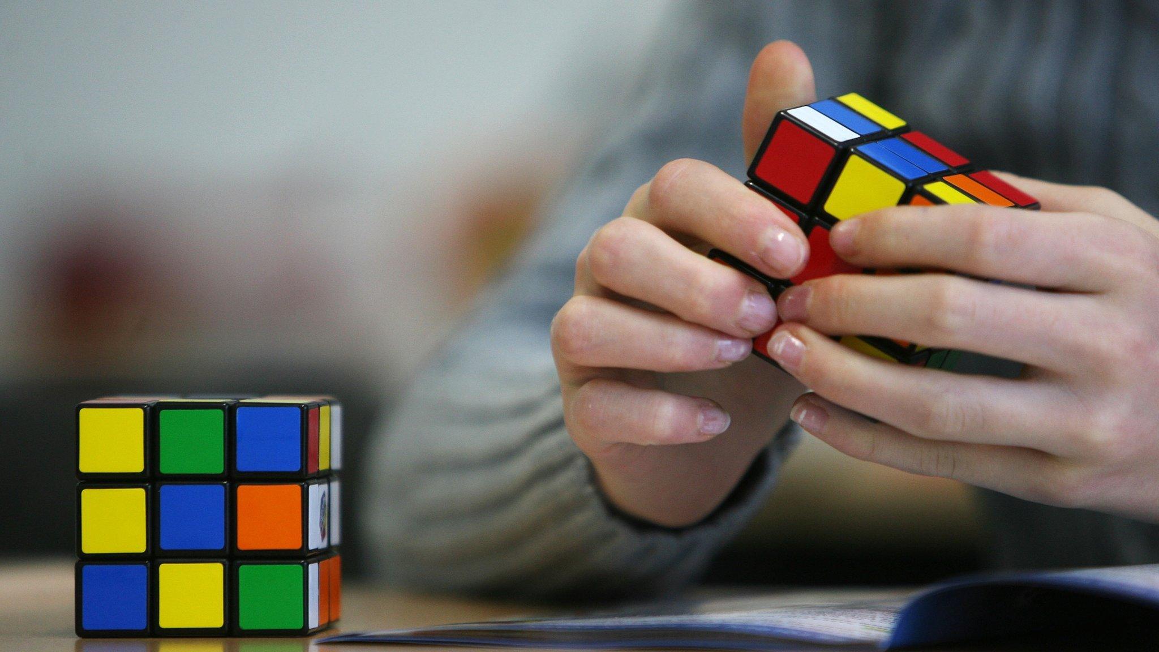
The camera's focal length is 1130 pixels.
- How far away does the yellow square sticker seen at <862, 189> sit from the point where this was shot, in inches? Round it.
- Estimated at 10 in.
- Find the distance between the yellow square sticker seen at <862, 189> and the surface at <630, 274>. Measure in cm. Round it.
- About 6 cm apart.
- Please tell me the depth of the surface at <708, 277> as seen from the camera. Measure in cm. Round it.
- About 26 cm from the camera.
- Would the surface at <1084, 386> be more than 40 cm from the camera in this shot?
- No
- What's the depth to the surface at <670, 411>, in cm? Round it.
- Roughly 27 cm from the viewpoint.
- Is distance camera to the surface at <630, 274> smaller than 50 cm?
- Yes
